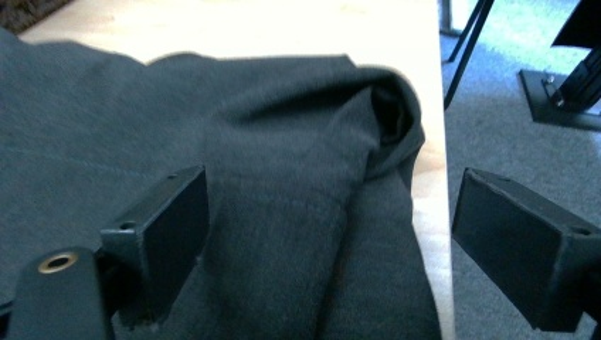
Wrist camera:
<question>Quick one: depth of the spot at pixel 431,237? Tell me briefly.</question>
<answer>From where the picture was taken, the spot at pixel 431,237 is about 14.2 cm away.</answer>
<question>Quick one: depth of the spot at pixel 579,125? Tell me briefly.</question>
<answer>From where the picture was taken, the spot at pixel 579,125 is about 112.1 cm away.</answer>
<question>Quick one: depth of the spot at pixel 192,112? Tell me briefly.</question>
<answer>From where the picture was taken, the spot at pixel 192,112 is about 13.1 cm away.</answer>
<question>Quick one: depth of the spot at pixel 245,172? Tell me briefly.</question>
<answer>From where the picture was taken, the spot at pixel 245,172 is about 10.0 cm away.</answer>
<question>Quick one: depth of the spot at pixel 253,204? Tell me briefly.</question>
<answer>From where the picture was taken, the spot at pixel 253,204 is about 9.4 cm away.</answer>
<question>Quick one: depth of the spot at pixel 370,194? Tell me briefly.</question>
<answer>From where the picture was taken, the spot at pixel 370,194 is about 11.2 cm away.</answer>
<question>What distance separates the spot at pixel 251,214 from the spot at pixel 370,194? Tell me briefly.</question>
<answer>The spot at pixel 251,214 and the spot at pixel 370,194 are 4.5 cm apart.</answer>
